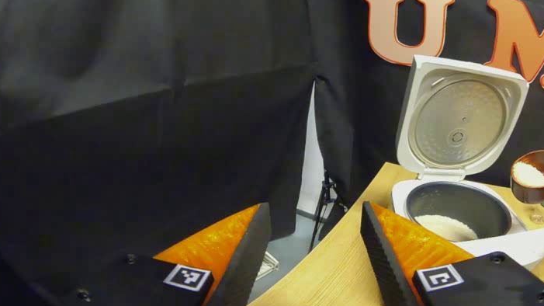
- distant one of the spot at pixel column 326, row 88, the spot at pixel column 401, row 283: The spot at pixel column 326, row 88.
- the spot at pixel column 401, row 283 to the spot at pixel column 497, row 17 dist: 849 mm.
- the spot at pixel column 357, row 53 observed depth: 865 mm.
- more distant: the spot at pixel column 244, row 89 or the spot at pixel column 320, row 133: The spot at pixel column 320, row 133.
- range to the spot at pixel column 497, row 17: 397 mm.
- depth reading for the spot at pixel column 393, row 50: 727 mm.
